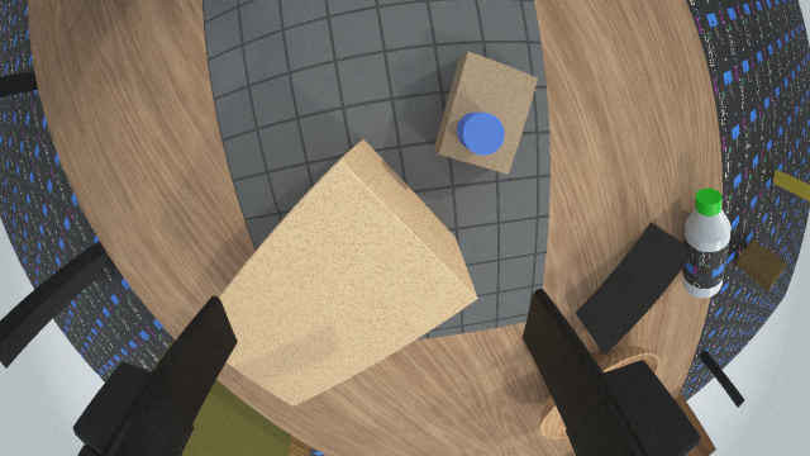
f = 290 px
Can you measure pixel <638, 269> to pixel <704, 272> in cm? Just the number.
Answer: 9.8
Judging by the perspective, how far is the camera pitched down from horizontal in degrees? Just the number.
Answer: 66
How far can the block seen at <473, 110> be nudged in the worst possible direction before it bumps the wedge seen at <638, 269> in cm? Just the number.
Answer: 16.5
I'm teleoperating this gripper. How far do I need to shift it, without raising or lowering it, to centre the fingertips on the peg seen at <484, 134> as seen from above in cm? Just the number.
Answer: 7.3
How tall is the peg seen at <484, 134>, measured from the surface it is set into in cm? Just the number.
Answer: 1.8
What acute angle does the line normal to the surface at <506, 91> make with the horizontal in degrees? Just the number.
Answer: 90
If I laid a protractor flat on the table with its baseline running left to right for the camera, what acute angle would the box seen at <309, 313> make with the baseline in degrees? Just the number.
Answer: 42
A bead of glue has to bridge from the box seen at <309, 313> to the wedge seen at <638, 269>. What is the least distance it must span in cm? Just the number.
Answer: 15.7
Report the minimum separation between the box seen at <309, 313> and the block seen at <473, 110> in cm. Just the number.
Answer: 3.0
